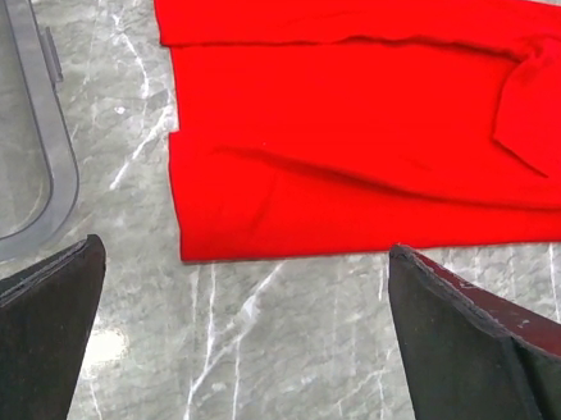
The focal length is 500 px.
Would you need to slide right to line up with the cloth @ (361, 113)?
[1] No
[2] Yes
2
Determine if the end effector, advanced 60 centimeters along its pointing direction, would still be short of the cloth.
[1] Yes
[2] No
2
